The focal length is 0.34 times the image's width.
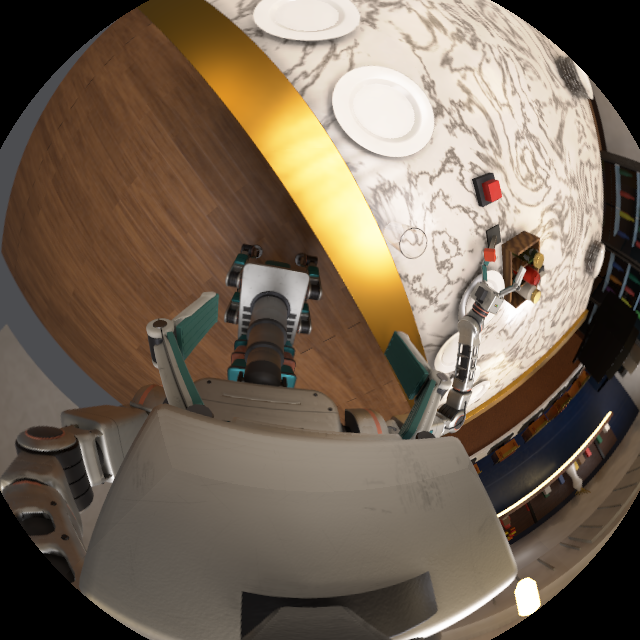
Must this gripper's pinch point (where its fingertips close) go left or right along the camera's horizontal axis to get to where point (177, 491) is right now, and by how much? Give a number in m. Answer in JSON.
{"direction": "left", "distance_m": 0.017}

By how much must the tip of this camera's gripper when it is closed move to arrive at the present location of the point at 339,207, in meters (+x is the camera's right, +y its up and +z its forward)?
(0.053, 0.250, 0.261)

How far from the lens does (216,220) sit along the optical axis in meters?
1.227

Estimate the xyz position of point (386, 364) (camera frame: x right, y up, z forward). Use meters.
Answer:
(0.699, -0.468, 2.194)

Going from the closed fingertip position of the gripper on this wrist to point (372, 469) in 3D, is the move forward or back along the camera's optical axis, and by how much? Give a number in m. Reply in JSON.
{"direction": "back", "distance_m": 0.129}

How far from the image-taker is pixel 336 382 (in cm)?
224.7

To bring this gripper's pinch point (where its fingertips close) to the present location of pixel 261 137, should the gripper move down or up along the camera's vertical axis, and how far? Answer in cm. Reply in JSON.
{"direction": "up", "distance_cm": 37.5}

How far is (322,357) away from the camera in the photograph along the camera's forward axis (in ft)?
6.603

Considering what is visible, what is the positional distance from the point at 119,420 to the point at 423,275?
2.614 ft

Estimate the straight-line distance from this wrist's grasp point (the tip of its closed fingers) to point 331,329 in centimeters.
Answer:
167.5

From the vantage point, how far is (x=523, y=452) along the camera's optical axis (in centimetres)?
287.3

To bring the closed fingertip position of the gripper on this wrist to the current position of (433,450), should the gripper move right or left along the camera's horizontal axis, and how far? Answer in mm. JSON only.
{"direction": "right", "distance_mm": 44}

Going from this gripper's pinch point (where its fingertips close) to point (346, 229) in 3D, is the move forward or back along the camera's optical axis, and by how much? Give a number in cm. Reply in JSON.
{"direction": "forward", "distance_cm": 29.1}

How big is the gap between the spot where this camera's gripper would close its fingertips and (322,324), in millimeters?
1630

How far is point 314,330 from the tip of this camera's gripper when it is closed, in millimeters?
1656

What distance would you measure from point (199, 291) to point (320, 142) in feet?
4.839

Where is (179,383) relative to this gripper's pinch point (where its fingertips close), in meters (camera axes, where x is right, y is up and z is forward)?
(-0.045, -0.021, -0.101)

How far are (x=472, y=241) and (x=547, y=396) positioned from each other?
180.64 inches

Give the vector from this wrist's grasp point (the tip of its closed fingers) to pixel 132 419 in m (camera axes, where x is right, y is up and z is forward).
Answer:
(-0.321, -0.171, 0.085)

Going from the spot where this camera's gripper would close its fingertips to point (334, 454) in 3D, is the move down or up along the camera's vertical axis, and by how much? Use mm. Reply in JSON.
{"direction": "down", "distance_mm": 28}
